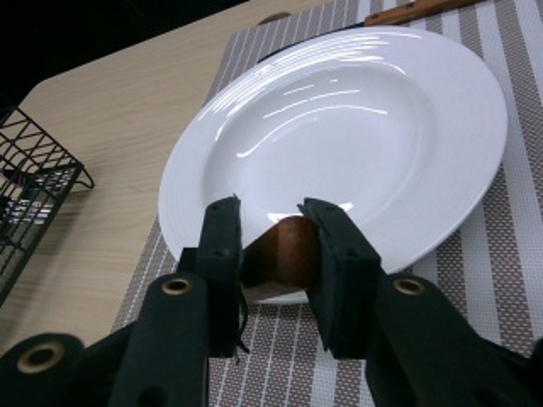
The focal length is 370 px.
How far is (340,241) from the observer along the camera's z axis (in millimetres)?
83

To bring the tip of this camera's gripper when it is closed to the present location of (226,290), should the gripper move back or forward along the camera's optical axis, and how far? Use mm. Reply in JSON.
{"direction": "back", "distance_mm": 36}

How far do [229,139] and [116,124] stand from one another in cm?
22.4

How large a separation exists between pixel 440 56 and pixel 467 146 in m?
0.075

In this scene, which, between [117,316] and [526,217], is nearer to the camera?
[526,217]

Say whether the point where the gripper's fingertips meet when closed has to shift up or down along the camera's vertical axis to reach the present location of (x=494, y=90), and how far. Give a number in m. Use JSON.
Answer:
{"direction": "up", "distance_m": 0.064}

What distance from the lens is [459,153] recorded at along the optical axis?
190mm

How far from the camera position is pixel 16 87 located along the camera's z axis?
51.39 inches

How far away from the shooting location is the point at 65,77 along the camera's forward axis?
645 mm

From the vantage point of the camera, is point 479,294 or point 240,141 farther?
point 240,141

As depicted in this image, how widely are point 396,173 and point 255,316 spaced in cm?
11.8

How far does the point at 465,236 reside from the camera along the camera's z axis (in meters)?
0.196

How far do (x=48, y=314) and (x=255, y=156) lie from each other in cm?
21.6

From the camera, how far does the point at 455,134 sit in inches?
7.79

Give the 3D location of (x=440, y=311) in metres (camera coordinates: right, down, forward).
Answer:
(0.029, 0.019, 0.066)

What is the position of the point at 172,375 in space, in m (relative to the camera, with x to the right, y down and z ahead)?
(-0.014, 0.024, 0.049)

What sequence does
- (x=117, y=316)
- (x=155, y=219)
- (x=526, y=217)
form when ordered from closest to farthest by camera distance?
(x=526, y=217), (x=117, y=316), (x=155, y=219)

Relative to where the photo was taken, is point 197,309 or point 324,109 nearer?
point 197,309

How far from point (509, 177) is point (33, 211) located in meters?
0.372

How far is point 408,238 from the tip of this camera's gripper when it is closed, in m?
0.088

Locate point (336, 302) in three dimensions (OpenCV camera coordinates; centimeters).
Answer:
(1.3, 2.1, 7.9)

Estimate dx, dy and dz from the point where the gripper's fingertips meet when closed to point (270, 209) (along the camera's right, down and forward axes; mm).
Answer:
(0, -2, 141)

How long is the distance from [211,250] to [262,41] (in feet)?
1.232

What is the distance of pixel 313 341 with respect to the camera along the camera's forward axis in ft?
0.642

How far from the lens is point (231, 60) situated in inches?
16.04

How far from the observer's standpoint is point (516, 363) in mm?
64

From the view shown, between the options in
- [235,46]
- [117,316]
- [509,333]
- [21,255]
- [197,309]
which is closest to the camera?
[197,309]
